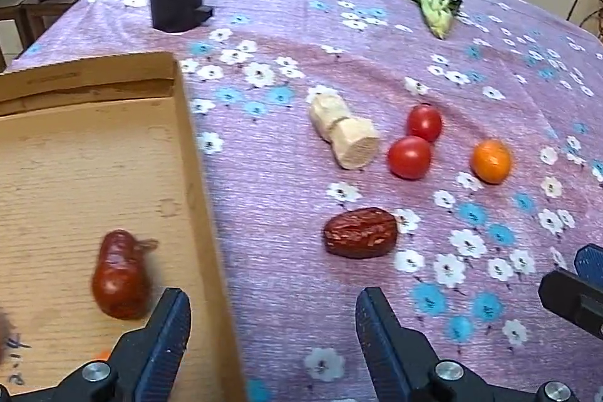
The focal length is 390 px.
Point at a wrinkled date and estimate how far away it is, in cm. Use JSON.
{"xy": [359, 233], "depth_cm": 20.6}
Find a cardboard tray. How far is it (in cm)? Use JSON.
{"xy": [21, 168], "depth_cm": 22.6}
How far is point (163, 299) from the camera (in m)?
0.110
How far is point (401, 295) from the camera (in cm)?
20.6
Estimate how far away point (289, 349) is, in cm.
18.3
